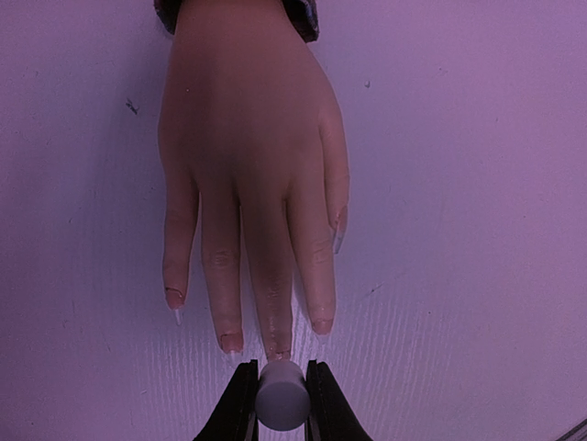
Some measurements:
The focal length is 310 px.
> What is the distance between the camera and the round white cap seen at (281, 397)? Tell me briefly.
Somewhere near 2.8 inches.
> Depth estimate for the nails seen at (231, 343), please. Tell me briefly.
It's 5.1 inches away.
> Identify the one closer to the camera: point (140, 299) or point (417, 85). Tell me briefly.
Point (140, 299) sits closer.
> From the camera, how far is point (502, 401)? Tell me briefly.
Point (502, 401) sits about 7.4 inches away.
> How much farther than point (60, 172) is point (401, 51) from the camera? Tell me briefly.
1.4 inches behind.
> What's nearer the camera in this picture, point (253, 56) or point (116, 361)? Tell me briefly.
Point (253, 56).
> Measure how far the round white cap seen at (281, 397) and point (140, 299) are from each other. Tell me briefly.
I get 4.1 inches.
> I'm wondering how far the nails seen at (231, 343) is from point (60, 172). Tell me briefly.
Roughly 5.0 inches.
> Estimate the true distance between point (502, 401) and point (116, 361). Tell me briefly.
It comes to 11.4 inches.
